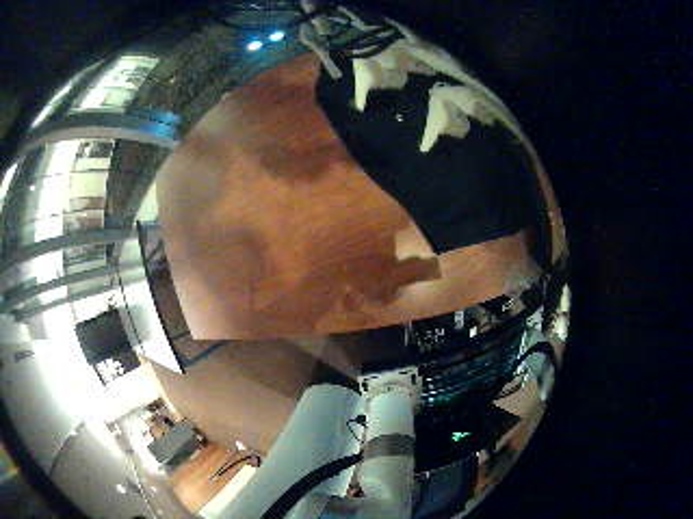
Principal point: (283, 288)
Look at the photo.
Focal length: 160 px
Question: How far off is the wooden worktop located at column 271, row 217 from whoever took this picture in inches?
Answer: 10.5 inches.

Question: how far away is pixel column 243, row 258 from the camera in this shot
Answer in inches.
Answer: 12.3 inches.

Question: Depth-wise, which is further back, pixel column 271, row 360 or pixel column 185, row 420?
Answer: Pixel column 185, row 420.

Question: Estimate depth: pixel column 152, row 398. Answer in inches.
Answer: 162.3 inches.

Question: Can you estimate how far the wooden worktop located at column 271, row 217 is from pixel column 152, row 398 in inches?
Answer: 292.9 inches.

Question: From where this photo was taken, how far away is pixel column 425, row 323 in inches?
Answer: 13.1 inches.

